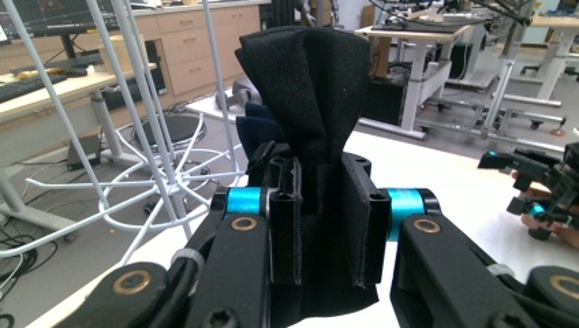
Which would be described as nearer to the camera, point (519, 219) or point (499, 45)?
point (519, 219)

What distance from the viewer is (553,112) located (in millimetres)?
2388

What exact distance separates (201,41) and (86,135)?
1.317m

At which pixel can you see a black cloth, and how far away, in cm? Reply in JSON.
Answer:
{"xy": [309, 116], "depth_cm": 9.2}

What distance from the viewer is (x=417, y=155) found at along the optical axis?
671mm

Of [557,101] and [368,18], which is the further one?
[368,18]

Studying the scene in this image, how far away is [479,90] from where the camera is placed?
2.845 meters

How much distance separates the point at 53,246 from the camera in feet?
4.448

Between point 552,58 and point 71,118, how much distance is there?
362.0cm

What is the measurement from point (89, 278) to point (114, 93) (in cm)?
157.7

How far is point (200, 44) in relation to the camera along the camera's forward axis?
2804 mm

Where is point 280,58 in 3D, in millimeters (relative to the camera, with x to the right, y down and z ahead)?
(-3, -31, 88)

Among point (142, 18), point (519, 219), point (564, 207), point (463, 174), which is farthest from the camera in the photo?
point (142, 18)

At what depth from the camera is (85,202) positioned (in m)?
1.611

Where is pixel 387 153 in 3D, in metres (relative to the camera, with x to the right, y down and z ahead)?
(0.224, -0.024, 0.683)

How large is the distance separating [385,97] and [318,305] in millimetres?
2257

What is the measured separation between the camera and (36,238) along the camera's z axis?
4.554 ft

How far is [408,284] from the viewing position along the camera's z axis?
2.78 inches
